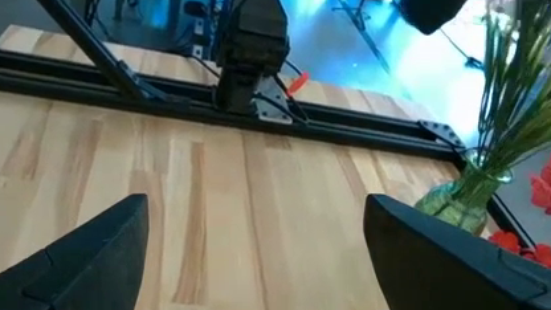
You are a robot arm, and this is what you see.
<question>Measure the surface at 31,19 to the surface at 262,208, straight line. Use millimetres. No need to be exact.</question>
<answer>2392</answer>
<question>Calculate the distance from the surface at 443,243 to the surface at 215,213. Use millimetres. No need to be exact.</question>
<answer>408</answer>
<question>How far is the surface at 5,204 from where the picture was taken in millimetres? No need to be exact.</question>
<answer>396</answer>
<question>The surface at 262,208 or the surface at 31,19, farther from camera?</question>
<answer>surface at 31,19</answer>
<question>depth from camera for the surface at 126,97
Use millimetres. No need to be exact.</question>
<answer>565</answer>
<question>Less than 60 mm between the lens and the surface at 443,243? Write 1 for yes and 0 for no.</question>
<answer>0</answer>
